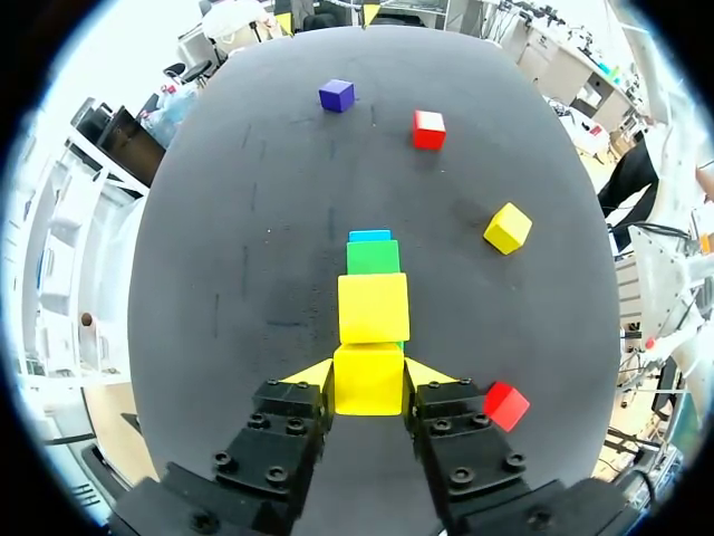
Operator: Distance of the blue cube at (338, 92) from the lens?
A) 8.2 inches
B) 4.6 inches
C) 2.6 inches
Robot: A) 8.2 inches
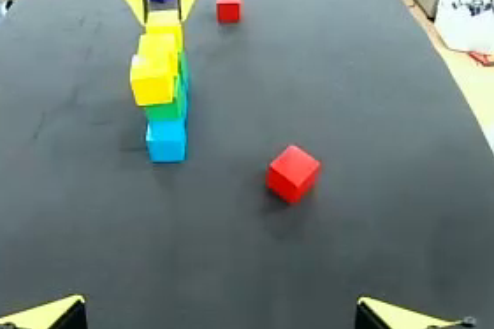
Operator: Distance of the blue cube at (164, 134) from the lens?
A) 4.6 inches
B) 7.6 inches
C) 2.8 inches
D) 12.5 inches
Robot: D) 12.5 inches
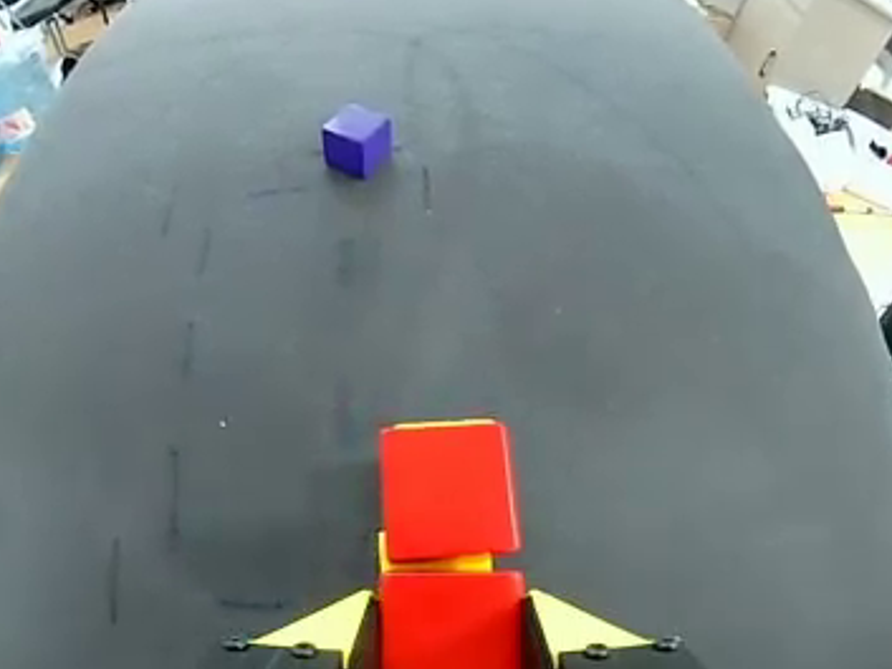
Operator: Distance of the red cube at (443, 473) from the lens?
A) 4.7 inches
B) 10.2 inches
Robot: A) 4.7 inches
